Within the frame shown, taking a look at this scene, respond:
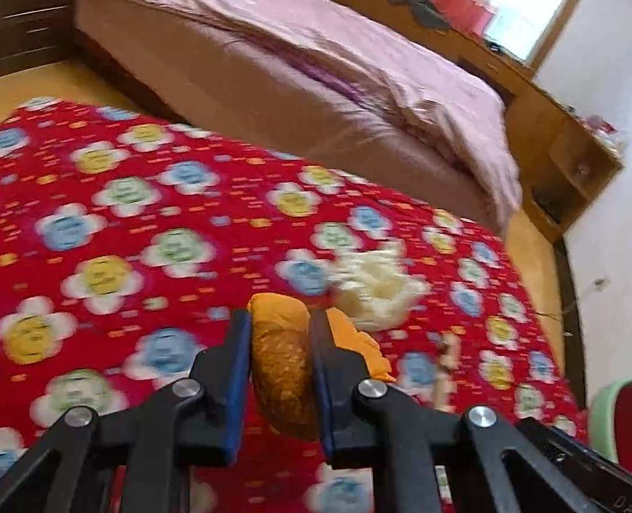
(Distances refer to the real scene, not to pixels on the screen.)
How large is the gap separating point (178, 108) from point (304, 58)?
465 mm

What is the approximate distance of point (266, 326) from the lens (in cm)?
11.7

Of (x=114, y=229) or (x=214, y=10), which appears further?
(x=214, y=10)

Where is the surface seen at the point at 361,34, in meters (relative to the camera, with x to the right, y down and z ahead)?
(0.222, -0.982, 1.381)

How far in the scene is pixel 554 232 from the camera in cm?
218.2

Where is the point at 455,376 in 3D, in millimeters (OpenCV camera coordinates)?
(103, 89, 241)

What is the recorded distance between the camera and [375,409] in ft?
0.243

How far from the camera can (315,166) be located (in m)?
0.337

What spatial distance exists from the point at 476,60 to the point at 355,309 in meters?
3.155

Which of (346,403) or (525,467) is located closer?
(525,467)

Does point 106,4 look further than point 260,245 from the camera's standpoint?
Yes

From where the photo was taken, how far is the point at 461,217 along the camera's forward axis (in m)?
0.836

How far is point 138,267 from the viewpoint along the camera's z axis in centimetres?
19.1

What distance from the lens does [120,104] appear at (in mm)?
1141

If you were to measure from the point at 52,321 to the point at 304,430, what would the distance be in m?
0.138

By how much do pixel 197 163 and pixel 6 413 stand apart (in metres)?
0.227

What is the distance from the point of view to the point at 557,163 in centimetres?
217.4
